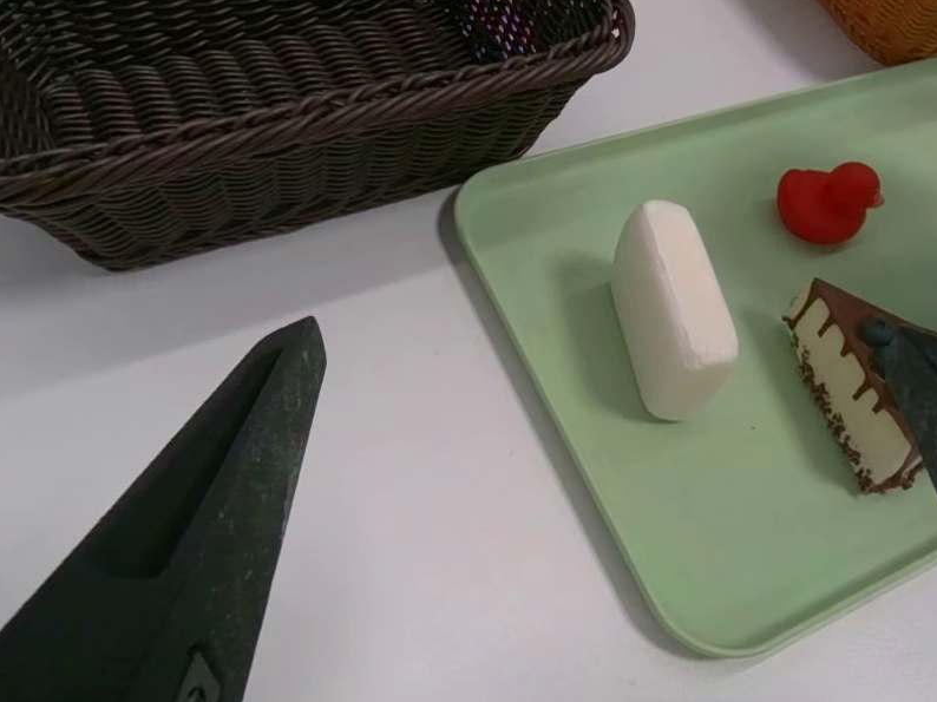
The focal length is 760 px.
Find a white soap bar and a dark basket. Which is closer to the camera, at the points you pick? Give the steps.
White soap bar: pixel (668, 295), depth ~ 31.5 cm
Dark basket: pixel (175, 97), depth ~ 40.3 cm
Depths: 31.5 < 40.3
Answer: white soap bar
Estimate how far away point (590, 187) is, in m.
0.42
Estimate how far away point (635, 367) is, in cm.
35.3
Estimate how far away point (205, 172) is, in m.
0.30
